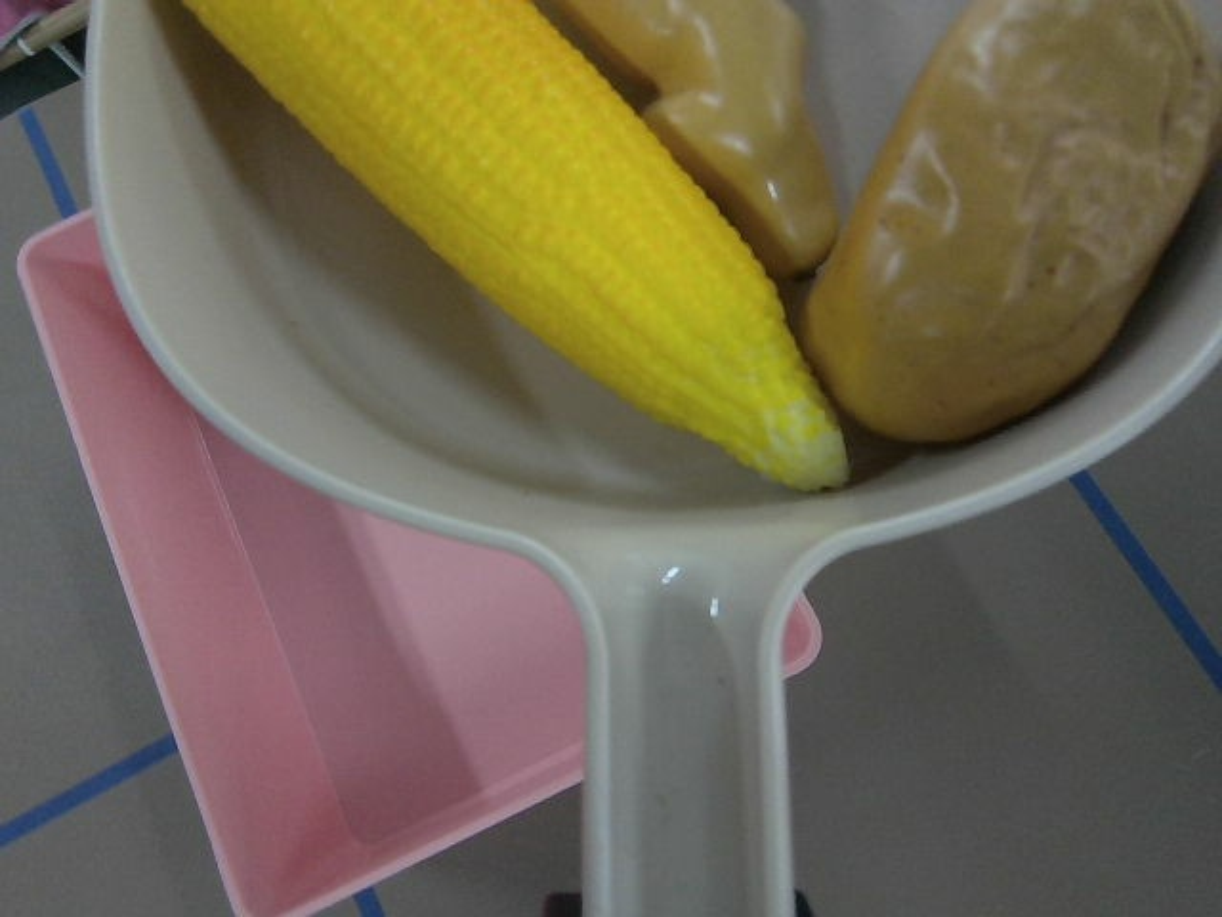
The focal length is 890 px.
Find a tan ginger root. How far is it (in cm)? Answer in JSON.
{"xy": [736, 106], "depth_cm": 16.1}
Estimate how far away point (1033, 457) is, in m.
0.130
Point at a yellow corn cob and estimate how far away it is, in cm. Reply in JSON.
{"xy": [537, 213], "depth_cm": 15.1}
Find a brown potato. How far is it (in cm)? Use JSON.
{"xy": [1012, 213], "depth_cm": 13.0}
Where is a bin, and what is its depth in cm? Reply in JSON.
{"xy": [174, 575], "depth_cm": 42.2}
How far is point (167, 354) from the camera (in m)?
0.145
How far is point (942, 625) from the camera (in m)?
0.420
